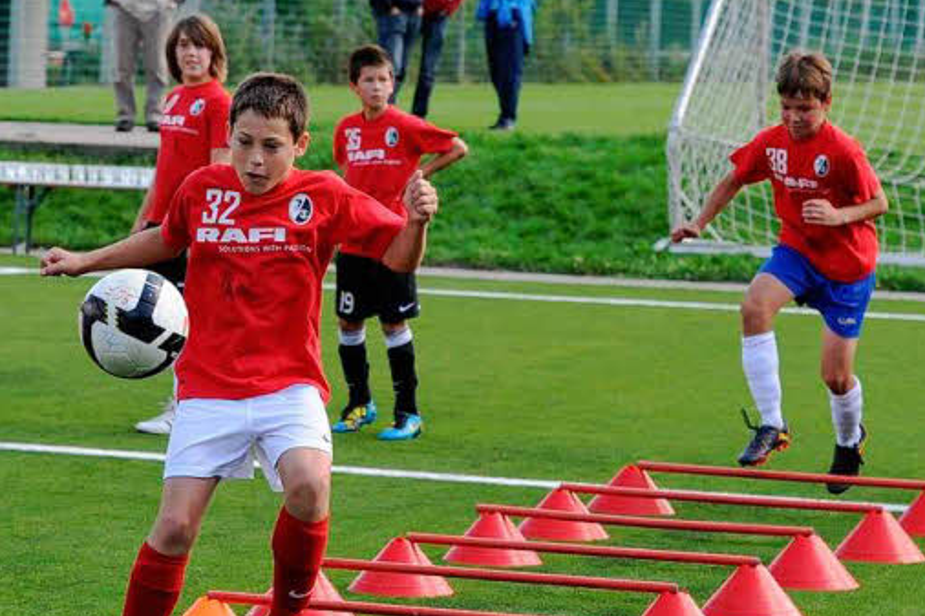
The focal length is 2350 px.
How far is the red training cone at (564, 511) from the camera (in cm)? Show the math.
Edge pixels: (521, 531), (608, 534)
True size ≈ 34.1 cm
Apparent size = √((608 − 521)² + (534 − 531)²) = 87 px
Depth = focal length × true size ÷ apparent size = 2350 × 34.1 ÷ 87 = 921.1 cm
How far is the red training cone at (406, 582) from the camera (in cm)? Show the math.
Edge pixels: (349, 589), (453, 588)
True size ≈ 36.1 cm
Apparent size = √((453 − 349)² + (589 − 588)²) = 104 px
Depth = focal length × true size ÷ apparent size = 2350 × 36.1 ÷ 104 = 815.7 cm
